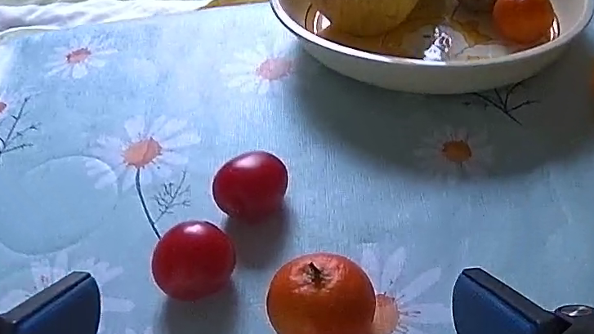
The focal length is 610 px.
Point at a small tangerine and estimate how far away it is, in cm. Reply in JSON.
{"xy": [322, 304], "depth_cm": 20.2}
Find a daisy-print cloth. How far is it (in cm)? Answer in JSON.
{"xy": [91, 147], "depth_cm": 32.9}
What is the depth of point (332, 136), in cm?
31.0
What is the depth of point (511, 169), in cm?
27.4
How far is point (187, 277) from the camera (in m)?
0.230
